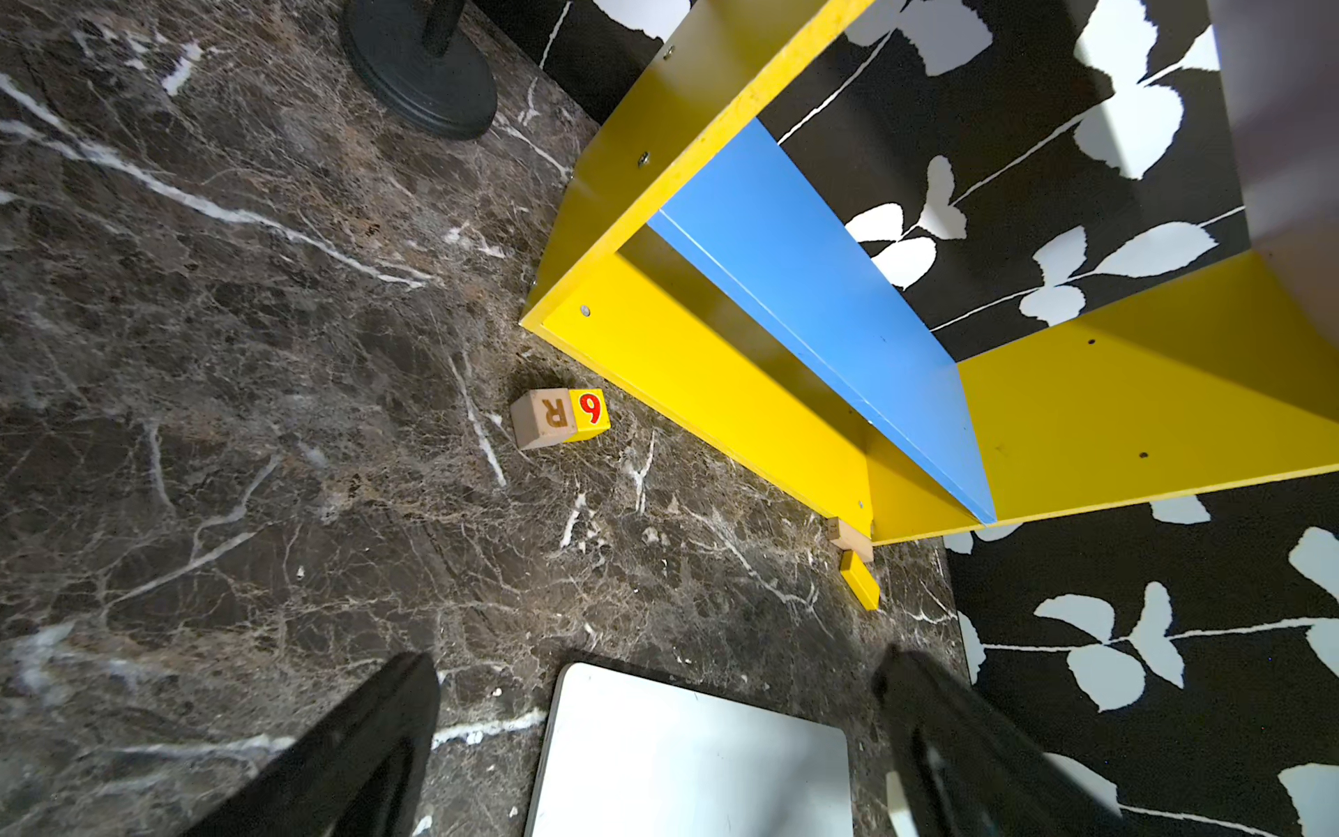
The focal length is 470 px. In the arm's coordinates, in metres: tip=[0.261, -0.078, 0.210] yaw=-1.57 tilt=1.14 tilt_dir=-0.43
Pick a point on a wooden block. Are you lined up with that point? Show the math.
Wooden block: at (541, 411)
Going straight down, the gripper lands at: (379, 679)
Gap right in the image ≈ 0.049 m
Gap up in the image ≈ 0.140 m
Image right, in the arm's axes = (cos(yaw), sin(yaw)) = (cos(-1.57), sin(-1.57)) = (0.001, -1.000)
Image up, in the arm's axes = (-sin(yaw), cos(yaw)) = (1.000, 0.001)
Move = gap right * image right + gap up * image up = 0.049 * (0.001, -1.000) + 0.140 * (1.000, 0.001) = (0.140, -0.049) m
Target = tip + move = (0.261, -0.078) + (0.140, -0.049) = (0.401, -0.127) m
Length of the move = sqrt(0.140^2 + (-0.049)^2) = 0.148 m
Lined up (within 0.02 m)? 0.148 >= 0.02, so no
